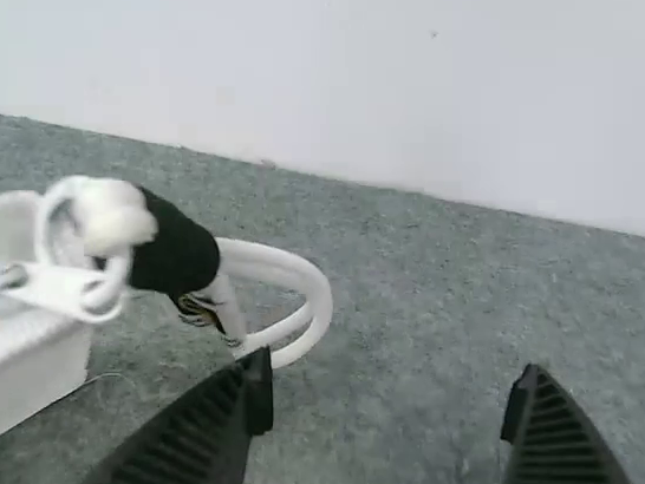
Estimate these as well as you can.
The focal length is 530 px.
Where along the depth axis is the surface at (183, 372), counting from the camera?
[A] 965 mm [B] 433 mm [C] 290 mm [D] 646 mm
C
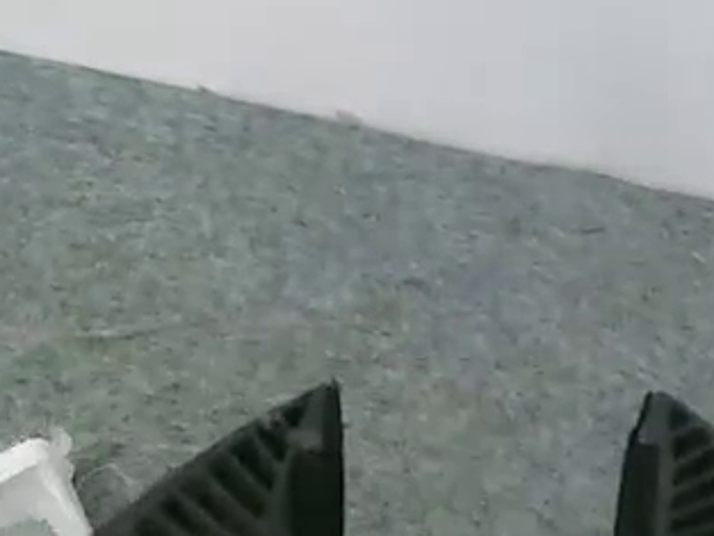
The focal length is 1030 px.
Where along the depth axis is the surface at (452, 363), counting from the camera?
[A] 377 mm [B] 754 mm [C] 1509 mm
A
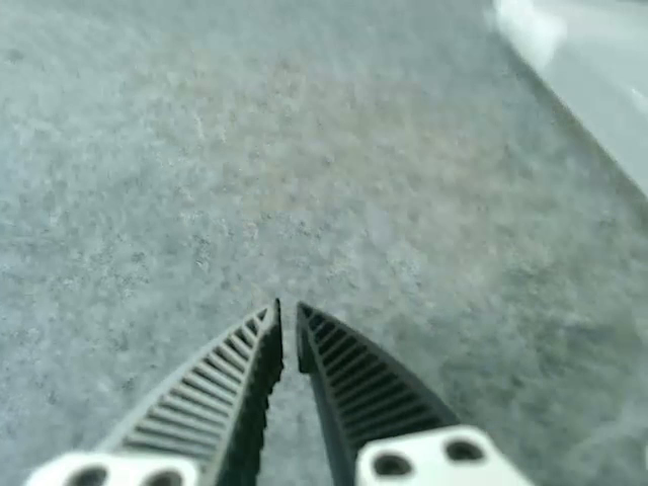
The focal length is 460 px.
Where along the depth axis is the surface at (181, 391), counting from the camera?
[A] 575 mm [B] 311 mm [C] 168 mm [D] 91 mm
D
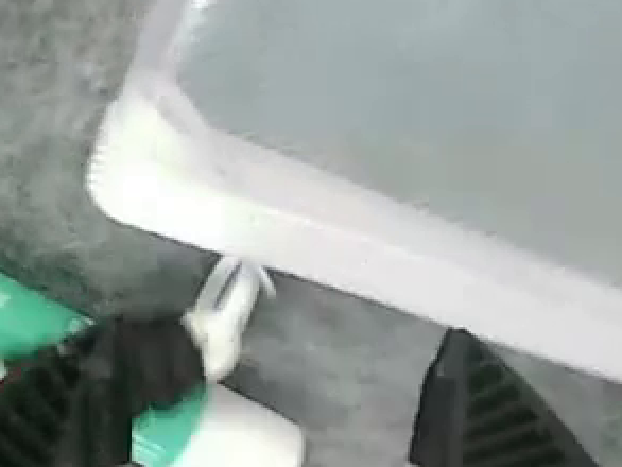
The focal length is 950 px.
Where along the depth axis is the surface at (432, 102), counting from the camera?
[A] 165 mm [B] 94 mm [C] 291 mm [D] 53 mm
A
